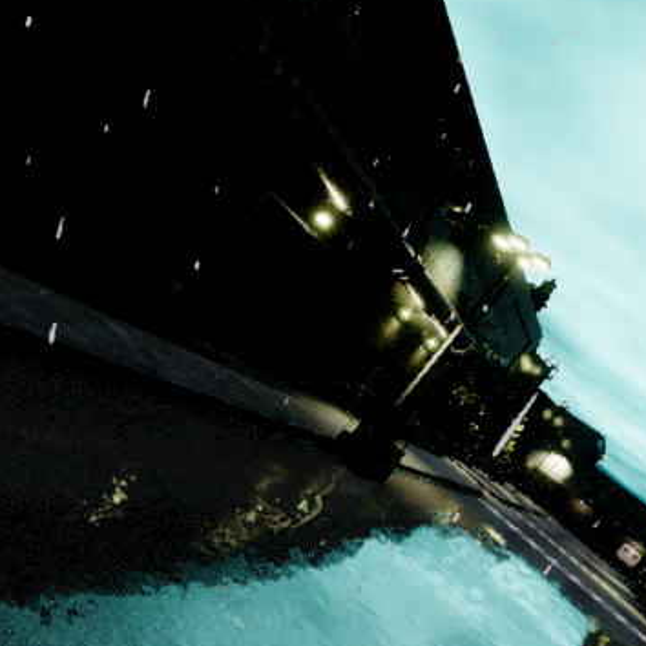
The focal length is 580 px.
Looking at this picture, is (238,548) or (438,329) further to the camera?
(438,329)

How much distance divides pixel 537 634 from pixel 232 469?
33.0ft

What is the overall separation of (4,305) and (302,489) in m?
6.35

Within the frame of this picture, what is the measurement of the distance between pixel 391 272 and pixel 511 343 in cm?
2069

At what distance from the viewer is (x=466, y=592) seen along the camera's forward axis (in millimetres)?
13255

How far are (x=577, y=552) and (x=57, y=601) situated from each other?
2659 inches

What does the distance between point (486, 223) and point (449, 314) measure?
165 inches

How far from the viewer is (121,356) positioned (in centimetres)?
983

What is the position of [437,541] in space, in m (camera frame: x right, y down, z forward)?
(3.16, 6.16, 16.10)

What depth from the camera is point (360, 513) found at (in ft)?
42.4

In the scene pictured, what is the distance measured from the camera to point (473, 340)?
93.4ft

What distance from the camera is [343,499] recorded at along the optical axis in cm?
1305

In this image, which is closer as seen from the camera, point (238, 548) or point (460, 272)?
point (238, 548)

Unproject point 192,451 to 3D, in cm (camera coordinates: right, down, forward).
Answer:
(-209, 208, 904)

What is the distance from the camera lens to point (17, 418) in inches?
244

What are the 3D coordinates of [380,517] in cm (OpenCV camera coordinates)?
(137, 477, 1393)

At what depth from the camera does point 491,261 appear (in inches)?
1122

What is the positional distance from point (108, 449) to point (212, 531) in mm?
1660

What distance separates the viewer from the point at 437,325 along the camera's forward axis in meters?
25.5

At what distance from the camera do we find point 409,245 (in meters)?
19.3
